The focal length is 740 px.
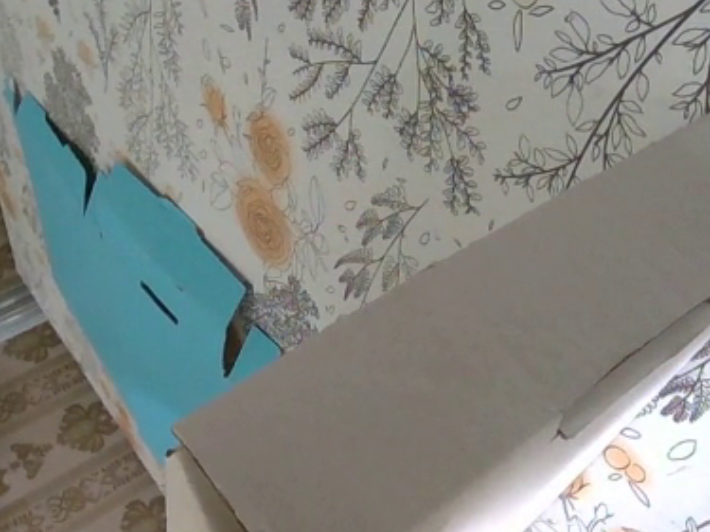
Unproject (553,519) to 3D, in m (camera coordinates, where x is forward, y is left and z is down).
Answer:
(0.251, -0.068, 0.087)

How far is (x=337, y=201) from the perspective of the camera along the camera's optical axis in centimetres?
27.4

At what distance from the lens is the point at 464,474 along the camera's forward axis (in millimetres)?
92

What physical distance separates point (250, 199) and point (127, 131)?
0.118 m

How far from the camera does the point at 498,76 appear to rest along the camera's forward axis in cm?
19.5

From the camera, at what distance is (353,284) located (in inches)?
11.37

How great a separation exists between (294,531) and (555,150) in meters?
0.136

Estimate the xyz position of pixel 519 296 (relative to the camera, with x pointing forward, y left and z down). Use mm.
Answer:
(111, -24, 5)

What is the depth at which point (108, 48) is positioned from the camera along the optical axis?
376mm

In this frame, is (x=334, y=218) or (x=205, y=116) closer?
(x=334, y=218)

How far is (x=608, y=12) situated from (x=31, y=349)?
34.07 inches

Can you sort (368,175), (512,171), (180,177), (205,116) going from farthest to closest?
(180,177) > (205,116) > (368,175) > (512,171)

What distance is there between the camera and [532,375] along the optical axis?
103 mm

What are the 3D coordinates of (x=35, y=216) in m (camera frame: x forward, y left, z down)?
(0.658, 0.291, -0.045)

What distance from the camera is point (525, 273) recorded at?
114 mm

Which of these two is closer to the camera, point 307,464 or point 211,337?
point 307,464

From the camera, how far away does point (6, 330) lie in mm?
881

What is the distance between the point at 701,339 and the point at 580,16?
7.6 centimetres

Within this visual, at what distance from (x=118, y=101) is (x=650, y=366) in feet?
1.123

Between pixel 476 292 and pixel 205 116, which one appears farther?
pixel 205 116

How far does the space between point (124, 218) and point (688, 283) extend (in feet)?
1.134

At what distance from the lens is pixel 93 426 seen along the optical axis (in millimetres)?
845

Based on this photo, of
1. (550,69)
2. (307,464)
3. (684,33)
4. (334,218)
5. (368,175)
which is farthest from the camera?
(334,218)
